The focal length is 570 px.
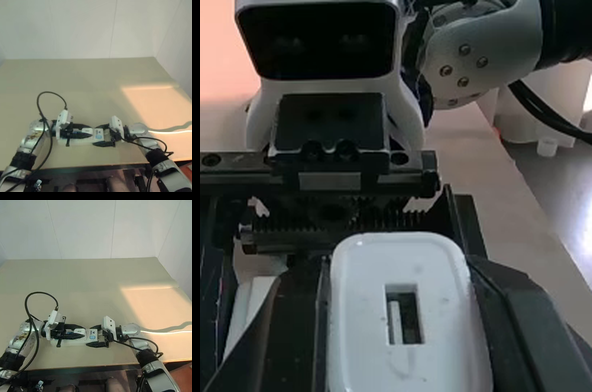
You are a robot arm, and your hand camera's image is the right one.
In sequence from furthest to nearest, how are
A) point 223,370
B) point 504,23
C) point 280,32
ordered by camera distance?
point 504,23, point 280,32, point 223,370

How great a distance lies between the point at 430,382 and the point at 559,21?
0.23 m

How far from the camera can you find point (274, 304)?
0.08 meters

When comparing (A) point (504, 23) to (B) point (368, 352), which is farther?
(A) point (504, 23)

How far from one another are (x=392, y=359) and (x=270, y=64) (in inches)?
4.49

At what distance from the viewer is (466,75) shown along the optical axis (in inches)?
10.46

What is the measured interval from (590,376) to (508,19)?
0.21 m

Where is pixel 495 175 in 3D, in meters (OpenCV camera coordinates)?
(0.048, -0.009, 0.285)

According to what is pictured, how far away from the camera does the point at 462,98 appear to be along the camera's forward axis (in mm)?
280

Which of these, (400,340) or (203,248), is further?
(203,248)

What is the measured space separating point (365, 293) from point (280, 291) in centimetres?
1.3

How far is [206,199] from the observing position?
16.9 cm

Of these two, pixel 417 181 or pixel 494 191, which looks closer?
pixel 417 181

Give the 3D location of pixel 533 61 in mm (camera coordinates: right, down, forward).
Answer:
(63, -63, 278)

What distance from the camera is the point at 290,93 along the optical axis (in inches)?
7.19

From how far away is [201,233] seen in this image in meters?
0.16

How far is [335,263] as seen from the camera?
0.09 meters

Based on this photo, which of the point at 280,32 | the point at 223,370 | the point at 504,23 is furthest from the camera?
the point at 504,23

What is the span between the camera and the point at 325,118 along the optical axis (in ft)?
0.58

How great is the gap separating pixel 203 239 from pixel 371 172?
5.4 cm

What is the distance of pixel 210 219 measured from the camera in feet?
0.54

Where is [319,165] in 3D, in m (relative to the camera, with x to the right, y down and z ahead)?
(-0.023, -0.009, 0.170)
